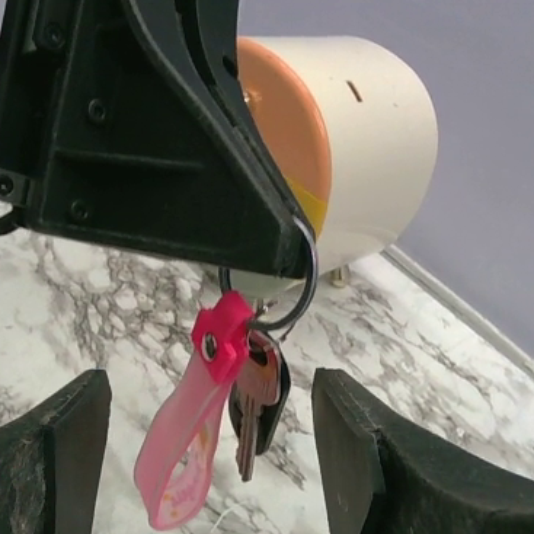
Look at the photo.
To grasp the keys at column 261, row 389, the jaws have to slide right.
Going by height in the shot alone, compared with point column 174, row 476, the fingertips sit higher.
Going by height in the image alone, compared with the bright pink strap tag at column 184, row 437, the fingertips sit higher.
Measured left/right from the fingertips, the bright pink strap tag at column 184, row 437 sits 0.9cm left.
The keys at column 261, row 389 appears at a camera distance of 16.0cm.
